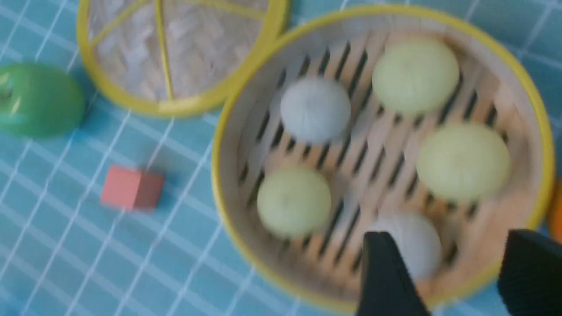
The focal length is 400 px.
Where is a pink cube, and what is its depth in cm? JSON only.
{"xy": [133, 187], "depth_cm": 36.0}
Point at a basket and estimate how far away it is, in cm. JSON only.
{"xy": [332, 48], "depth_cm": 31.4}
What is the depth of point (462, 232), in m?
0.28
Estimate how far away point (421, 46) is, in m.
0.27
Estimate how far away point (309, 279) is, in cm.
29.9
